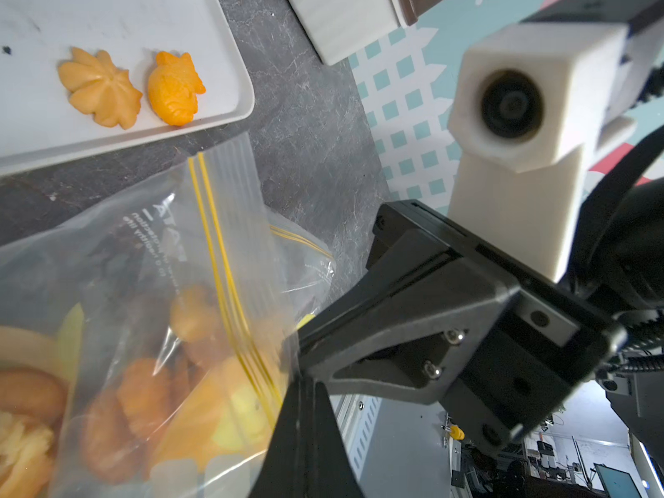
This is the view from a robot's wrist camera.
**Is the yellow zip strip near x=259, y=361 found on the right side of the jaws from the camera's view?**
No.

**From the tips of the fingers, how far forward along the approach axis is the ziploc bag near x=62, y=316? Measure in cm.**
Approximately 4.7 centimeters.

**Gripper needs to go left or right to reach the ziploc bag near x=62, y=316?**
Left.

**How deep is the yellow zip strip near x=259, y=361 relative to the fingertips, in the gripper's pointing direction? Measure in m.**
Approximately 0.008 meters.

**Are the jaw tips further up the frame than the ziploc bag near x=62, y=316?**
No.

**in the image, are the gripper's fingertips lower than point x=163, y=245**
Yes.

